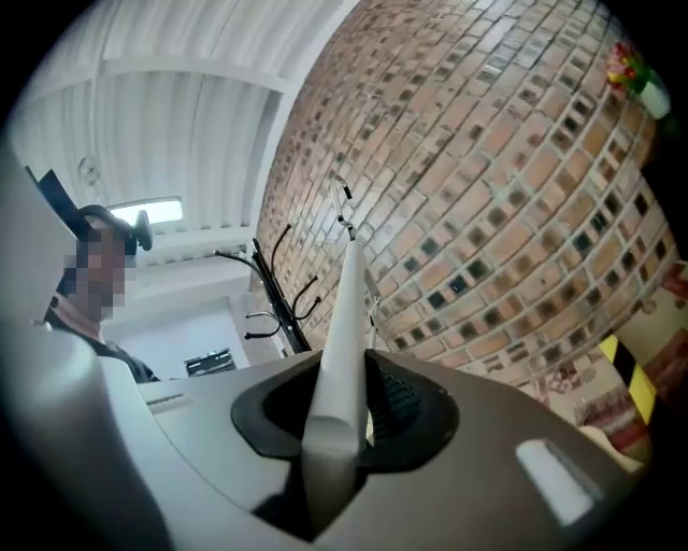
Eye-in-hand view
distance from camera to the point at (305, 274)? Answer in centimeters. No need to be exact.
That's 88 cm.

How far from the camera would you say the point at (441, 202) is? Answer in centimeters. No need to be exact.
About 37 cm.

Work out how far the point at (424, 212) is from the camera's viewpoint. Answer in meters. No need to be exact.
It's about 0.40 m away.

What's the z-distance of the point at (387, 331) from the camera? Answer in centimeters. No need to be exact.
Somewhere near 56 cm.

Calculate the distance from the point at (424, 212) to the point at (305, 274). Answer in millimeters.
That's roughly 672 mm.

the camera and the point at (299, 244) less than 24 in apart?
no

